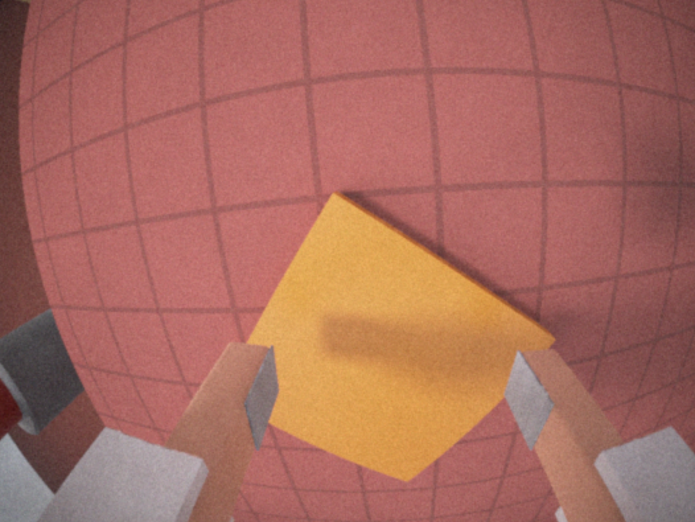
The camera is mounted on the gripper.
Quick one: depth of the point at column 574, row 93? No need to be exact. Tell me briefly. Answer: From the viewpoint of this photo, the point at column 574, row 93 is 9 cm away.
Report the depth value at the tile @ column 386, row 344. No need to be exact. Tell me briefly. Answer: The tile @ column 386, row 344 lies at roughly 11 cm from the camera.
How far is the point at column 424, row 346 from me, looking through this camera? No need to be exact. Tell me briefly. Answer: The point at column 424, row 346 appears at a camera distance of 11 cm.
